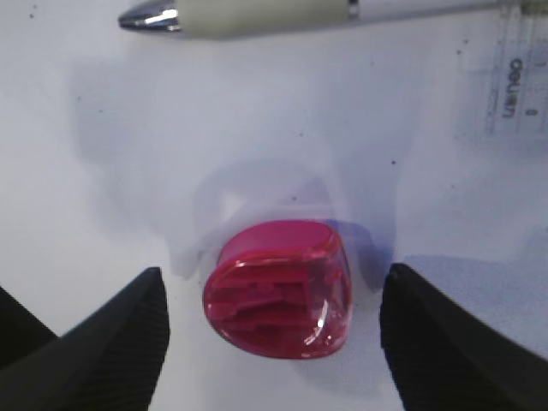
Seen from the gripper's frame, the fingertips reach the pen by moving 3 mm left, 70 mm up and 3 mm forward.
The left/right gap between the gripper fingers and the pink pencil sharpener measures 2 mm right.
